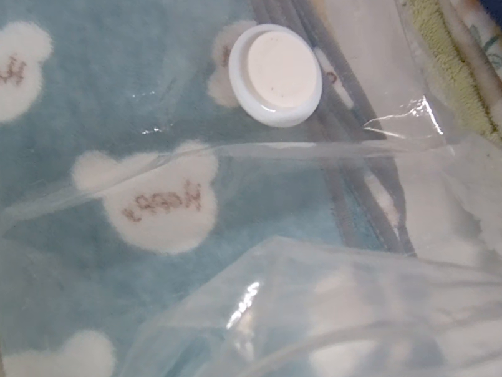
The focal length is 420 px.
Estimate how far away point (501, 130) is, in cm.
30.2
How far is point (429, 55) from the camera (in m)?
0.334
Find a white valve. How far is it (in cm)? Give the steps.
Location: (276, 75)
Edges: (251, 27), (299, 123)
Apparent span = √((299 − 251)² + (123 − 27)²) = 107 px
Real span ≈ 4.8 cm
Distance = focal length × real span / apparent span = 420 × 4.8 / 107 = 18.8 cm
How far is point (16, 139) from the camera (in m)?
0.178
